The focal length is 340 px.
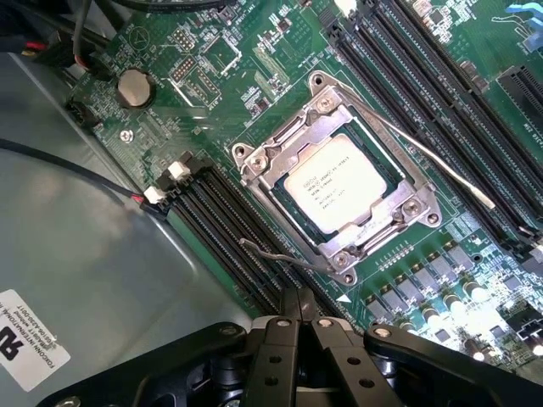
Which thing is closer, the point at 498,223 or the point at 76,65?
the point at 498,223

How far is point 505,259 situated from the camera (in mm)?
174

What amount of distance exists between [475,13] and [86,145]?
21.5 cm

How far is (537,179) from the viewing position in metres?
0.162

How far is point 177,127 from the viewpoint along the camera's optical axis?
19.2cm

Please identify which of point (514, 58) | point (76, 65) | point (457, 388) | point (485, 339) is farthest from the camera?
point (76, 65)

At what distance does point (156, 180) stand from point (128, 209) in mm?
24

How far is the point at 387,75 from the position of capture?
6.46 inches

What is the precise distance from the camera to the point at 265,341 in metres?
0.095

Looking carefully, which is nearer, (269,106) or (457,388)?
(457,388)

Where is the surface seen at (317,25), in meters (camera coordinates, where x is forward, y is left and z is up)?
(0.168, -0.024, 0.092)

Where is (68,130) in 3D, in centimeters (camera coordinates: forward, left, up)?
(18.9, 11.6, 4.4)

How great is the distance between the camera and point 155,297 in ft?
0.522

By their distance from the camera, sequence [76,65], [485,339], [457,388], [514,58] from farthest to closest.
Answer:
[76,65], [485,339], [514,58], [457,388]

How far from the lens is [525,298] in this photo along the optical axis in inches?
6.91

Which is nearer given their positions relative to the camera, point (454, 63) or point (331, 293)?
point (454, 63)

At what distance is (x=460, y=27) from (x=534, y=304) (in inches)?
5.80

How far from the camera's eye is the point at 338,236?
0.178 meters

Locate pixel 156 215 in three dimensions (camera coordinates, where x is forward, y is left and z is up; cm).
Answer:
(19.3, 6.6, -0.5)

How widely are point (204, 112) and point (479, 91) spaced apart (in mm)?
140

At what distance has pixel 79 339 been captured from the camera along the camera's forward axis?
4.54 inches

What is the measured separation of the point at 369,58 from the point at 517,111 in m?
0.077

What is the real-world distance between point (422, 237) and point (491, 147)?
0.055m
